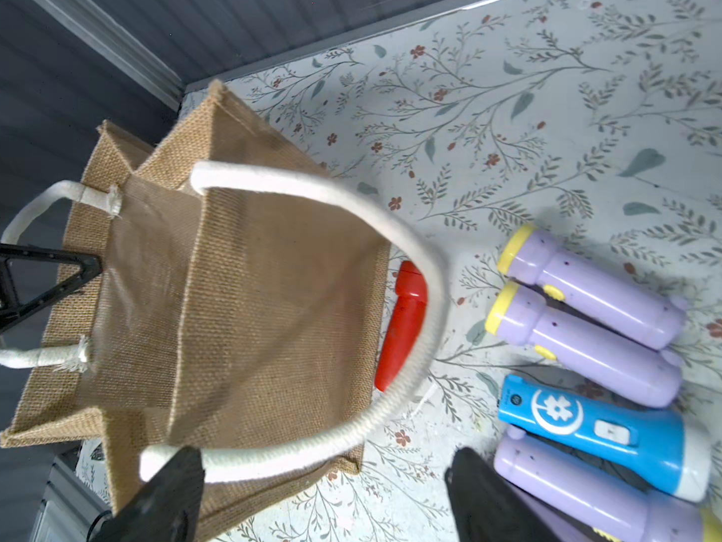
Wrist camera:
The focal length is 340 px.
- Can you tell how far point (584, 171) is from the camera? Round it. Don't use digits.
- Thirteen inches.
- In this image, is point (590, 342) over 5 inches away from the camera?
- Yes.
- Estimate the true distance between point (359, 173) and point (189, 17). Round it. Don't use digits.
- Seventeen inches.
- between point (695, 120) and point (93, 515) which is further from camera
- Point (93, 515).
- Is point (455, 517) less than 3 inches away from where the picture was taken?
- No.
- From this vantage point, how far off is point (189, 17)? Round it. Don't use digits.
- Twenty-two inches.
